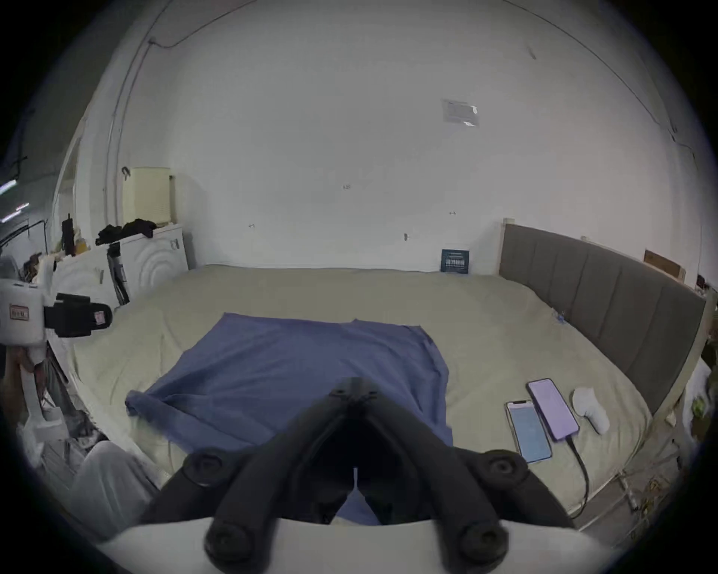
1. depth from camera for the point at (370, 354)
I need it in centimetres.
47.2 cm
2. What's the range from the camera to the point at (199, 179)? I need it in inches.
45.5 in
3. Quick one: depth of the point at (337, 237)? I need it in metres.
1.221 m
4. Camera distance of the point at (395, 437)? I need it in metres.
0.061 m
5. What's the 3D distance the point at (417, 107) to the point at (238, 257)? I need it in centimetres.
150.5 cm
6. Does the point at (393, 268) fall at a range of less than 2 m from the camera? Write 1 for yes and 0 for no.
1
